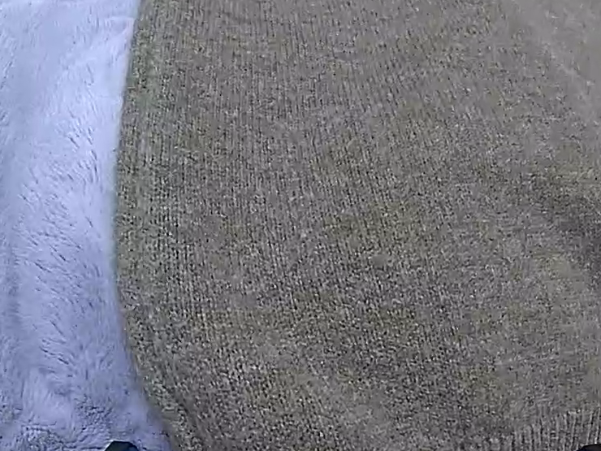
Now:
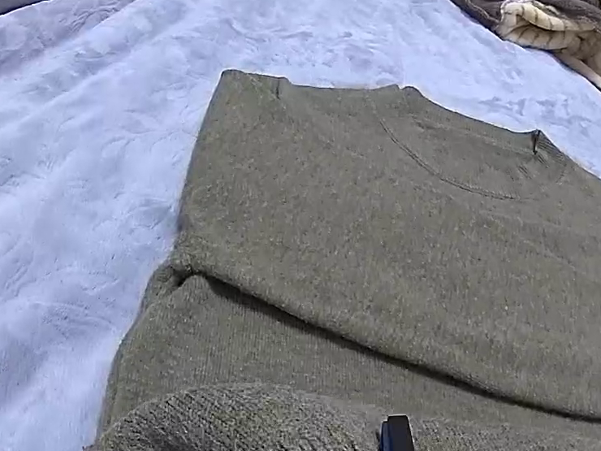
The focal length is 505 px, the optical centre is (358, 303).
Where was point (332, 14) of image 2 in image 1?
out of view
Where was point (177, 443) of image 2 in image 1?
moved
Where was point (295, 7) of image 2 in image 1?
out of view
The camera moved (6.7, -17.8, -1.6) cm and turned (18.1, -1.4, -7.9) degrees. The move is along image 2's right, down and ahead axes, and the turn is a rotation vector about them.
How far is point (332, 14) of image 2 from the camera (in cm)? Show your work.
Match in image 1: out of view, so can't triangulate
Depth: about 44.0 cm
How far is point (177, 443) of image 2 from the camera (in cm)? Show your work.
Match in image 1: it moved, so can't triangulate
Depth: about 10.9 cm
